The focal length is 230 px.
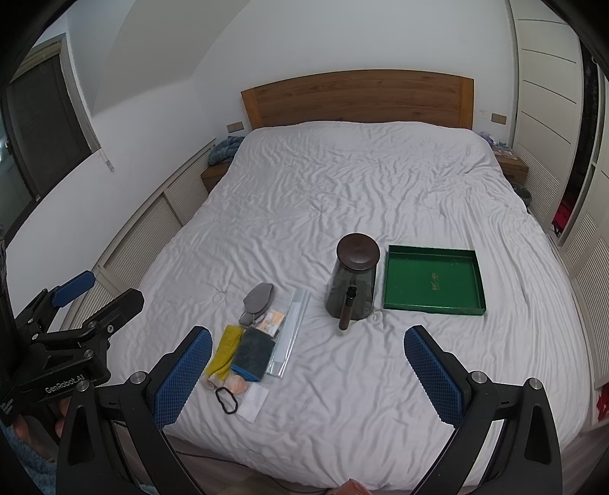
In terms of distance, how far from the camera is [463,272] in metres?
0.599

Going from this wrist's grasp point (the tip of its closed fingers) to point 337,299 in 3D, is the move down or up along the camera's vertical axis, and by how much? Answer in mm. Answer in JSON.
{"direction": "down", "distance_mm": 57}

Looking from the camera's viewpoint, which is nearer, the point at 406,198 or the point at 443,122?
the point at 406,198

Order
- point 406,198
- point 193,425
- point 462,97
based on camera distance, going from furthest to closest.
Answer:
point 462,97 > point 406,198 > point 193,425

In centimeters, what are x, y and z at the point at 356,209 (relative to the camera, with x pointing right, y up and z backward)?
(17.5, 19.1, -86.2)

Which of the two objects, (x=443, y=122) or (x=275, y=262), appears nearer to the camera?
(x=275, y=262)

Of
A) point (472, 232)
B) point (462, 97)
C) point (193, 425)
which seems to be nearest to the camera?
point (193, 425)

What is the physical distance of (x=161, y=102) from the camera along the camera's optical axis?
116.7 centimetres

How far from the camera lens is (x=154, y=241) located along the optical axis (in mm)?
1442

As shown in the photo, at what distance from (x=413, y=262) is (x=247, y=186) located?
92.3cm

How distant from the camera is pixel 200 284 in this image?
752 millimetres

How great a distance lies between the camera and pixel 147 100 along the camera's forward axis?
103.0 centimetres

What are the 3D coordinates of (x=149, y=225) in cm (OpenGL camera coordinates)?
(-114.7, 25.2, -137.5)

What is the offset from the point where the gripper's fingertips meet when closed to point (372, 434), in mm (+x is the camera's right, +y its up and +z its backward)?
(130, -330, -251)

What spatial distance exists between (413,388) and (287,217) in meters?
0.736

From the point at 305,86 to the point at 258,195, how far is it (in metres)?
1.077

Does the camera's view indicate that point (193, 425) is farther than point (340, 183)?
No

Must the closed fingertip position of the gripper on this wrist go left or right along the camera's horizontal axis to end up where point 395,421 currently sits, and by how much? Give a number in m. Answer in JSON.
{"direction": "right", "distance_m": 0.181}

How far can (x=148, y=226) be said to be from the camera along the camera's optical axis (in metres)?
1.370

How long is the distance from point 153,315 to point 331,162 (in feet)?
3.622

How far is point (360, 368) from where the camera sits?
0.489 meters

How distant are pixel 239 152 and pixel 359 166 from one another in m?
0.842

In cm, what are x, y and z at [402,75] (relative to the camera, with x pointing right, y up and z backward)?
(66.2, 131.4, -117.7)

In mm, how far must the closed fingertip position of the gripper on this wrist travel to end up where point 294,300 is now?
531

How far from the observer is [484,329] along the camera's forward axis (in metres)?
0.463

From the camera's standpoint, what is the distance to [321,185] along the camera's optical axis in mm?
1033

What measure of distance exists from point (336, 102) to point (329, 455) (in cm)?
195.0
